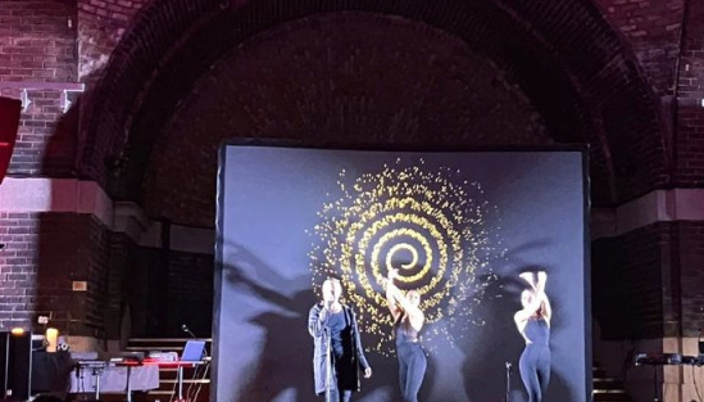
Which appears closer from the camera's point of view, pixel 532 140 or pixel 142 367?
pixel 142 367

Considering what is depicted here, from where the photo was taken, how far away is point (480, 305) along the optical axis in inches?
547

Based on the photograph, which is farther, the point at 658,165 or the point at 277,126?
the point at 277,126

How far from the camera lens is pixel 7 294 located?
14094mm

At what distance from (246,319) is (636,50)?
6.43 meters

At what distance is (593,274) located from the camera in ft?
52.2

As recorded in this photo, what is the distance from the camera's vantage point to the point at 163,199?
17449 millimetres

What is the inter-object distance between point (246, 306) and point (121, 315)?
12.2 feet

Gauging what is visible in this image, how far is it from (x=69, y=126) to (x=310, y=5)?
4770mm

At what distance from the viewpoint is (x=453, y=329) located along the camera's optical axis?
1391 centimetres

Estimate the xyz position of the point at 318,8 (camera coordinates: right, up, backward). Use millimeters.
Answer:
(-534, 3151, -17291)

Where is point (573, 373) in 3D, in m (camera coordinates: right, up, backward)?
(2.86, -2.22, -13.18)

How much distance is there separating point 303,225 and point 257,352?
1.78 m

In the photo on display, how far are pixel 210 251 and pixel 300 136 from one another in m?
2.47

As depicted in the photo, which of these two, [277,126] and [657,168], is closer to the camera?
[657,168]

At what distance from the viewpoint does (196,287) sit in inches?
696

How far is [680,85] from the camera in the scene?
46.0 ft

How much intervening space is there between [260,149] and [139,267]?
4.25 meters

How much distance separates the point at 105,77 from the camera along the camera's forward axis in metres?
14.4

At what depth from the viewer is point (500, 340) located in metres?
13.8

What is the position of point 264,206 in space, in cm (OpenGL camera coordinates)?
(-112, -7, -1367)
